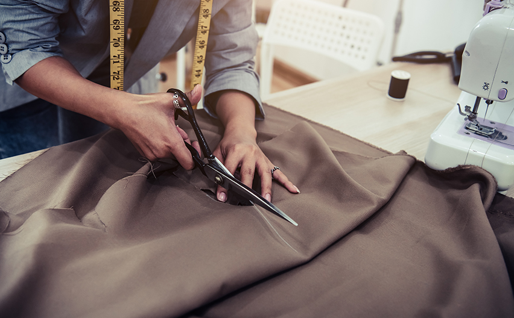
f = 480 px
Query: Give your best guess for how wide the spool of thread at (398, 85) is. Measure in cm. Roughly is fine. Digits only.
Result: 3
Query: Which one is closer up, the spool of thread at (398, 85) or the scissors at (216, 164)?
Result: scissors
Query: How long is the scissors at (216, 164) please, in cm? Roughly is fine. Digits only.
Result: 22
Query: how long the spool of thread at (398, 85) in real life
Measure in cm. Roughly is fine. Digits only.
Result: 6
